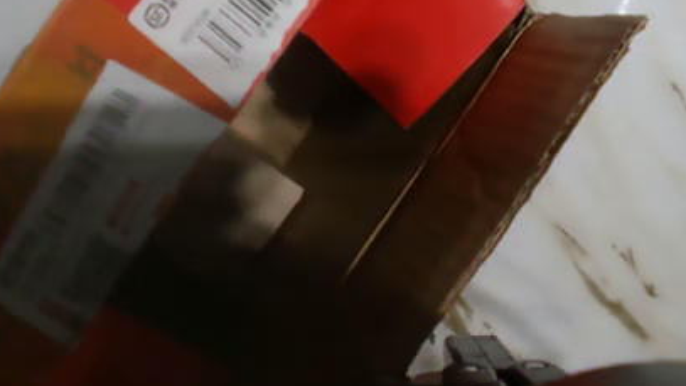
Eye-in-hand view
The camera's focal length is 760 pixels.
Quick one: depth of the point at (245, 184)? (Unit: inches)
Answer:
~12.7 inches
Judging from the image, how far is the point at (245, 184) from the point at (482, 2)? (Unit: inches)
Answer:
~5.0 inches
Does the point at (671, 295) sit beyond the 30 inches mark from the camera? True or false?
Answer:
false
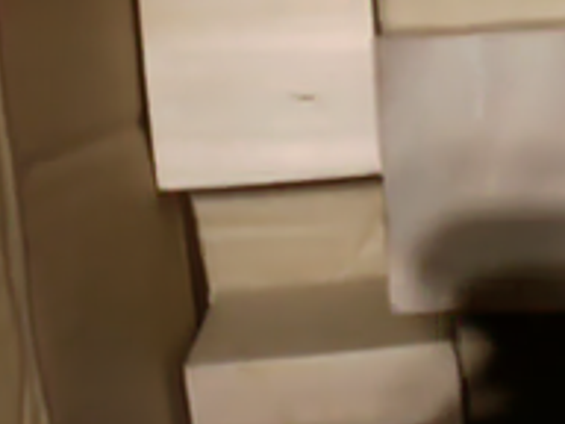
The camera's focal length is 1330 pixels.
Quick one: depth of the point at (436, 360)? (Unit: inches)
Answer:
~11.0 inches
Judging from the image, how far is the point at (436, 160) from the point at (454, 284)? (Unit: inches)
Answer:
~1.0 inches
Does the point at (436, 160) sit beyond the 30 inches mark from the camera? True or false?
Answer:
false
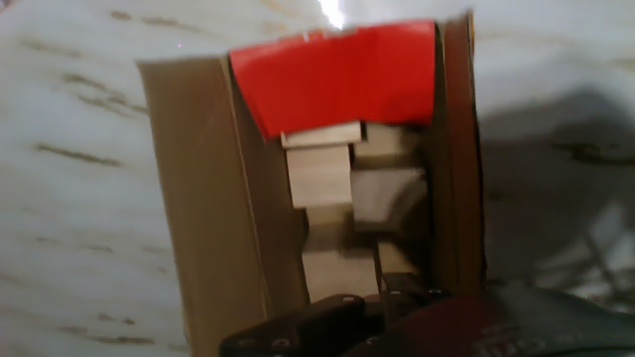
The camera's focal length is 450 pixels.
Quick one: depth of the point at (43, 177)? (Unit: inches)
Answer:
~17.4 inches
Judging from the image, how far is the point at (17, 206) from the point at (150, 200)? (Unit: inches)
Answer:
~5.6 inches
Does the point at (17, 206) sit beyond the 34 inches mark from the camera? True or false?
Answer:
false
